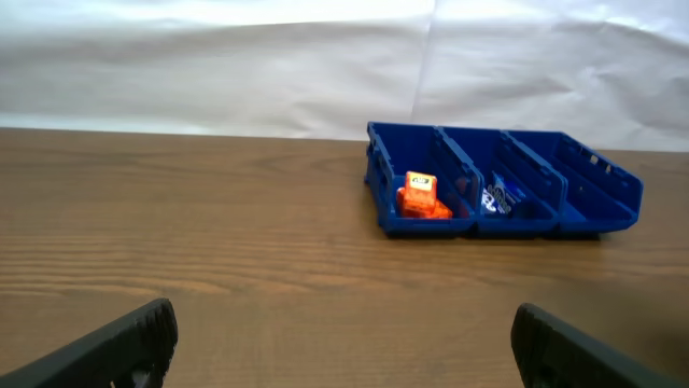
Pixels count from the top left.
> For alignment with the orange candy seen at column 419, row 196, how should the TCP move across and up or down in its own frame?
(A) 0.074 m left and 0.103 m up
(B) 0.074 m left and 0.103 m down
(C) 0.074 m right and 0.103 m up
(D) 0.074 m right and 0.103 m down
D
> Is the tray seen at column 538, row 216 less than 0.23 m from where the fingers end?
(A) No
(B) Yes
A
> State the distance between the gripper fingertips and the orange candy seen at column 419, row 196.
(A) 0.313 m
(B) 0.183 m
A
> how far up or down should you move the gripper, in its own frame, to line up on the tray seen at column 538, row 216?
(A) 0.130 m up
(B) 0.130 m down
B
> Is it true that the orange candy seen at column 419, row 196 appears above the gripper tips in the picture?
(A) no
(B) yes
B
